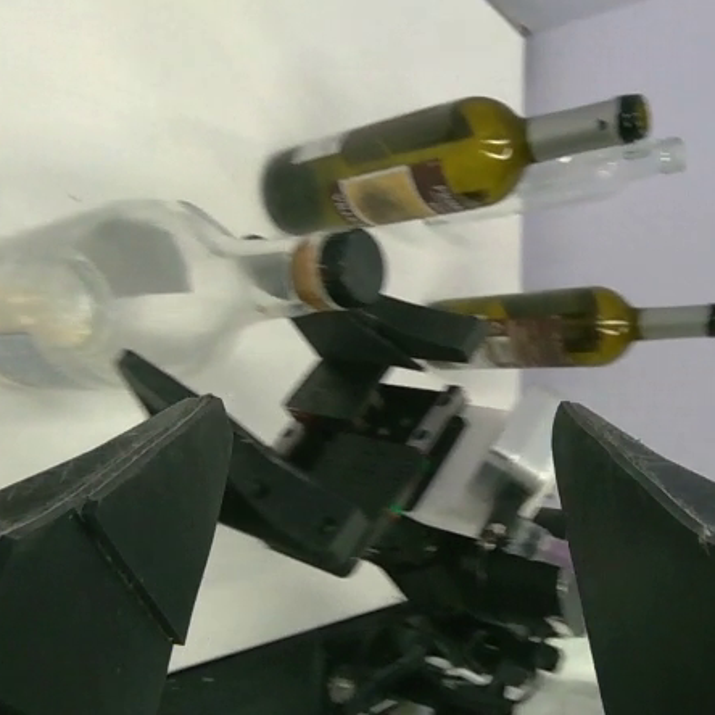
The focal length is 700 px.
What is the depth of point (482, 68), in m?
0.845
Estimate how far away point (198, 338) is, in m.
0.302
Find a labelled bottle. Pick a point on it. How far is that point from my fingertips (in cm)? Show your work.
Where the fingertips would meet: pixel (388, 414), depth: about 14.9 cm
Labelled bottle: pixel (569, 327), depth: about 61.4 cm
Forward = object depth - fingertip depth = 61.4 - 14.9 = 46.5 cm
Right of the fingertips: about 14.4 cm
Down from the fingertips: about -2.4 cm
Total distance = sqrt(forward^2 + right^2 + down^2) = sqrt(46.5^2 + 14.4^2 + (-2.4)^2) = 48.7 cm
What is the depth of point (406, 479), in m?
0.287
